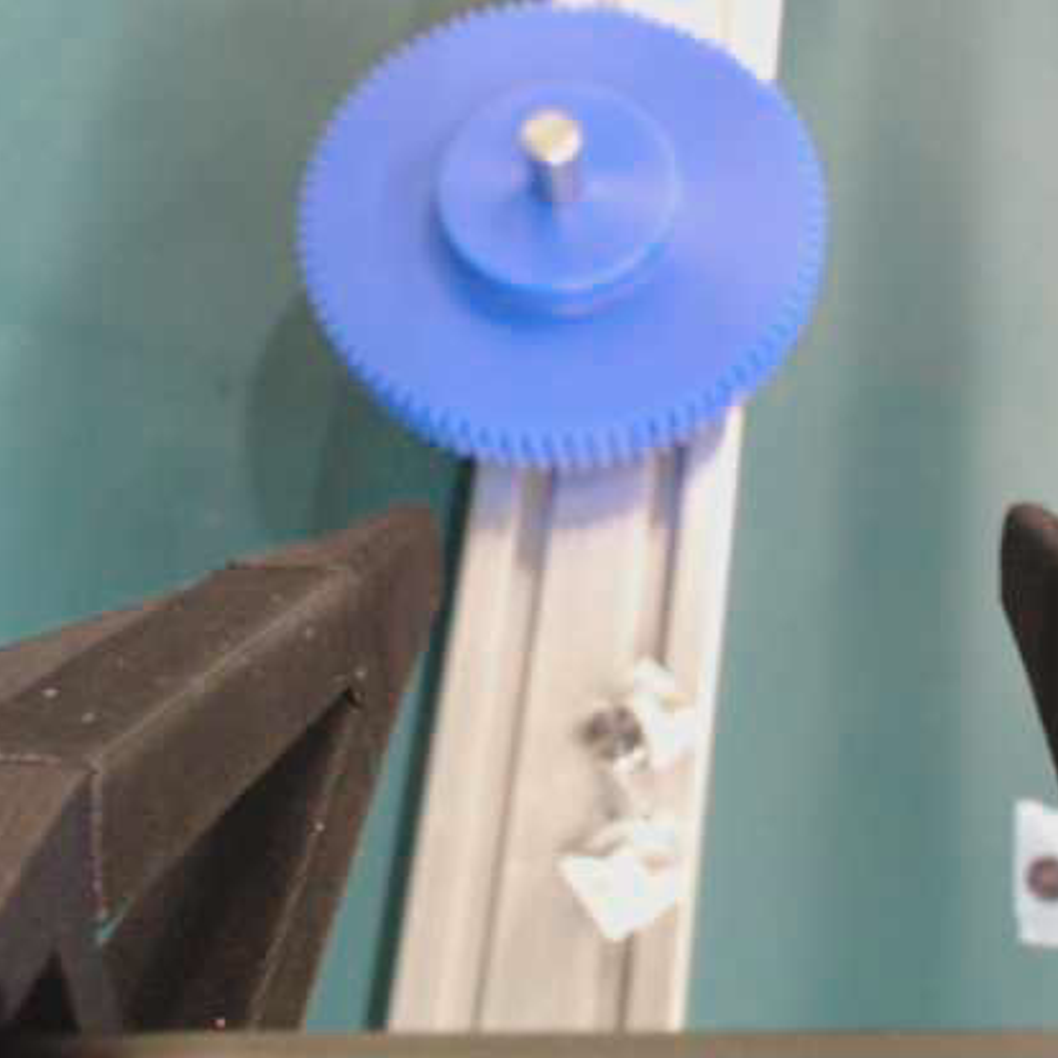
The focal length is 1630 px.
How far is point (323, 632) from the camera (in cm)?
13.0
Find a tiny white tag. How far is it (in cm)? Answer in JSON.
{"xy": [1056, 911], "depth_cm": 35.9}
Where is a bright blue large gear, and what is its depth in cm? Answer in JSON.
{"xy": [532, 333], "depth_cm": 34.7}
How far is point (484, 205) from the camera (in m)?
0.345
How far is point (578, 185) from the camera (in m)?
0.344
